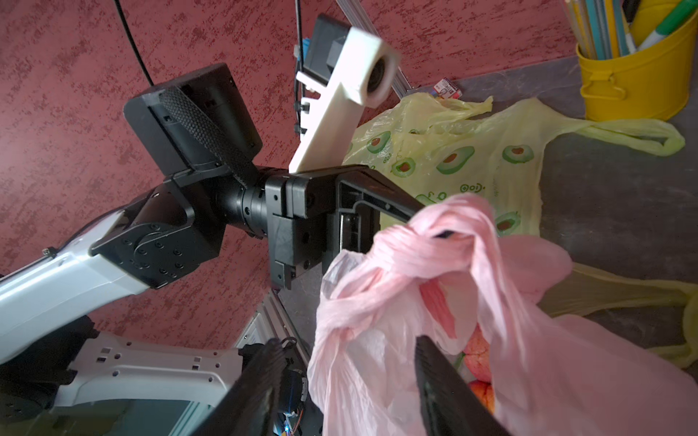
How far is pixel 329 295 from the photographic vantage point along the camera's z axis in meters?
0.119

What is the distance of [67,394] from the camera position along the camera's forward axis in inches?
10.30

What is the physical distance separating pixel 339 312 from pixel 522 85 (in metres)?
0.586

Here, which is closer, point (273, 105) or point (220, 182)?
point (220, 182)

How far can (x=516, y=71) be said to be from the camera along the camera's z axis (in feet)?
1.684

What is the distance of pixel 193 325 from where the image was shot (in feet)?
2.135

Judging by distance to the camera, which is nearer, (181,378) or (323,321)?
(323,321)

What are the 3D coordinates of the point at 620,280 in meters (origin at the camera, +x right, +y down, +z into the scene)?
(0.288, 0.065, 0.255)

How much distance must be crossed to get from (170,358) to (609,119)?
0.665 m

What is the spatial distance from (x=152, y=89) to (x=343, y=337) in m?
0.183

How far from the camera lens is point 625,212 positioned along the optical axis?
291mm

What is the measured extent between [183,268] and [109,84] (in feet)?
1.617

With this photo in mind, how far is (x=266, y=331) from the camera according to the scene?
2.112ft

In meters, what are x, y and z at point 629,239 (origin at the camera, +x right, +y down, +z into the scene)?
(0.324, 0.028, 0.278)

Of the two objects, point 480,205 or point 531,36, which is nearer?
point 480,205

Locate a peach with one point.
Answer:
[477, 354]

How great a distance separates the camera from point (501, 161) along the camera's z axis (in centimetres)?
37.9

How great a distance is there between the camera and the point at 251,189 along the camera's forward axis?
0.190 metres
